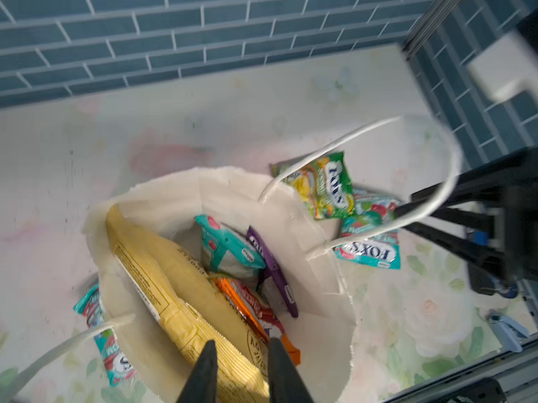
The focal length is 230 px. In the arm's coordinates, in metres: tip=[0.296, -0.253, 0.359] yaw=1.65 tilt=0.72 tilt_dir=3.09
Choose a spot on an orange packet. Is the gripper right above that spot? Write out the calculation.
Orange packet: at (244, 297)
Where the gripper would land: (223, 310)
Offset right in the image ≈ 0.026 m
Offset up in the image ≈ 0.007 m
Image right, in the arm's axes = (cos(yaw), sin(yaw)) = (cos(1.65), sin(1.65)) = (-0.079, 0.997)
Image up, in the arm's axes = (-sin(yaw), cos(yaw)) = (-0.997, -0.079)
Move = offset right * image right + offset up * image up = 0.026 * (-0.079, 0.997) + 0.007 * (-0.997, -0.079) = (-0.009, 0.025) m
Target = tip + move = (0.296, -0.253) + (-0.009, 0.025) = (0.287, -0.228) m
Distance to move = sqrt((-0.009)^2 + 0.025^2) = 0.027 m
Lined up (within 0.02 m)? 0.027 >= 0.02, so no
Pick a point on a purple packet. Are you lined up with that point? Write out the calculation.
Purple packet: at (271, 271)
Where the gripper would land: (223, 310)
Offset right in the image ≈ 0.074 m
Offset up in the image ≈ 0.035 m
Image right, in the arm's axes = (cos(yaw), sin(yaw)) = (cos(1.65), sin(1.65)) = (-0.079, 0.997)
Image up, in the arm's axes = (-sin(yaw), cos(yaw)) = (-0.997, -0.079)
Move = offset right * image right + offset up * image up = 0.074 * (-0.079, 0.997) + 0.035 * (-0.997, -0.079) = (-0.041, 0.071) m
Target = tip + move = (0.296, -0.253) + (-0.041, 0.071) = (0.255, -0.182) m
Distance to move = sqrt((-0.041)^2 + 0.071^2) = 0.082 m
Lined up (within 0.02 m)? 0.082 >= 0.02, so no
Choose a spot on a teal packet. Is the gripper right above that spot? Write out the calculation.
Teal packet: at (230, 257)
Where the gripper would land: (223, 310)
Offset right in the image ≈ 0.016 m
Offset up in the image ≈ 0.056 m
Image right, in the arm's axes = (cos(yaw), sin(yaw)) = (cos(1.65), sin(1.65)) = (-0.079, 0.997)
Image up, in the arm's axes = (-sin(yaw), cos(yaw)) = (-0.997, -0.079)
Move = offset right * image right + offset up * image up = 0.016 * (-0.079, 0.997) + 0.056 * (-0.997, -0.079) = (-0.057, 0.012) m
Target = tip + move = (0.296, -0.253) + (-0.057, 0.012) = (0.239, -0.241) m
Distance to move = sqrt((-0.057)^2 + 0.012^2) = 0.058 m
Lined up (within 0.02 m)? 0.058 >= 0.02, so no
